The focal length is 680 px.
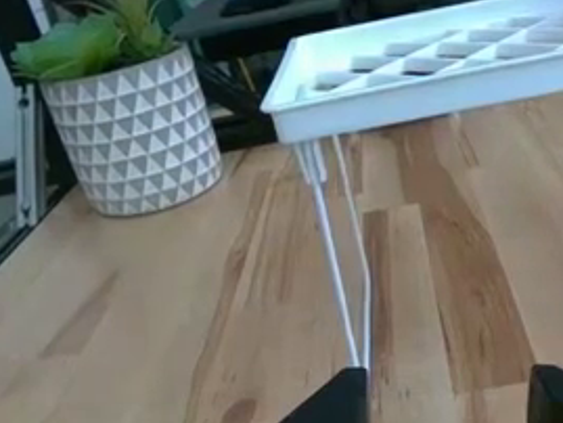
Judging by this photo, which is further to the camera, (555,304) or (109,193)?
(109,193)

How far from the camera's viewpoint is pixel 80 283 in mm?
548

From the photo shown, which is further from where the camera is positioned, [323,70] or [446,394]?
[323,70]

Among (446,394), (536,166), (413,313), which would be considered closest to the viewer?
(446,394)

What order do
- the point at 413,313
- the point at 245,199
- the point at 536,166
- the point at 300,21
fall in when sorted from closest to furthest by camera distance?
the point at 413,313, the point at 536,166, the point at 245,199, the point at 300,21

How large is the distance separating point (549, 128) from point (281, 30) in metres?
0.683

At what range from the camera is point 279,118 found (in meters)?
0.262

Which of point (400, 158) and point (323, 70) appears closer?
point (323, 70)

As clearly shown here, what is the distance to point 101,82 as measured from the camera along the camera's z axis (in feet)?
1.960

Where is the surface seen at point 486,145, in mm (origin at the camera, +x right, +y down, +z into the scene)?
(186, -60, 598)

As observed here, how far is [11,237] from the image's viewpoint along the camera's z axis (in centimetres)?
68.3

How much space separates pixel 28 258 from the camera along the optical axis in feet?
2.034

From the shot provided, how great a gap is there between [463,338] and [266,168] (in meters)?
0.370

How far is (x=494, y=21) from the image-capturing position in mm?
351

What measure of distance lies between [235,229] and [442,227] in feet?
0.579

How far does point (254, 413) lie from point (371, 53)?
0.642 ft

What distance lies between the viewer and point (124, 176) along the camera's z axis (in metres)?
0.630

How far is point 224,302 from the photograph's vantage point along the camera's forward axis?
461mm

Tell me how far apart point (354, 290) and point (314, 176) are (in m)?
0.163

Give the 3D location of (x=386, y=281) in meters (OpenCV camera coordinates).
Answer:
(0.069, 0.045, 0.431)

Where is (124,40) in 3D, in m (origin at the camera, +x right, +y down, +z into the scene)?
(-0.134, -0.148, 0.638)

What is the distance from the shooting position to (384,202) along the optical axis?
21.45 inches

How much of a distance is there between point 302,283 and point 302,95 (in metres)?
0.205
